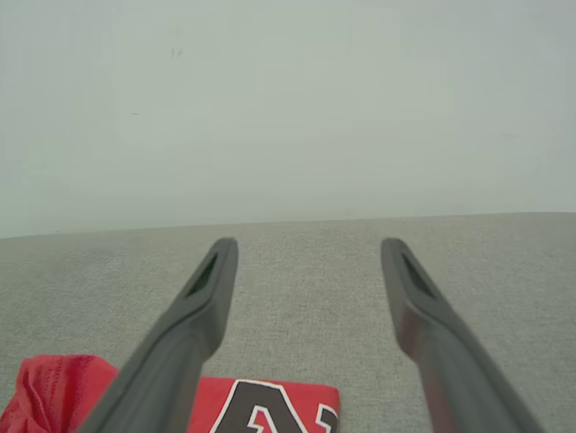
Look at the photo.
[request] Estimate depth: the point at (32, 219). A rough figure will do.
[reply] 83 centimetres
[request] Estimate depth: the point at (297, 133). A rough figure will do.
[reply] 65 centimetres
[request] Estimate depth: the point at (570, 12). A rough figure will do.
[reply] 51 centimetres
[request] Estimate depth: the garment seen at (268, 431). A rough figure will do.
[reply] 21 centimetres
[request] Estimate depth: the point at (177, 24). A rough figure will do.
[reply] 62 centimetres
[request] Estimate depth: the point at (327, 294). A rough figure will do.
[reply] 34 centimetres
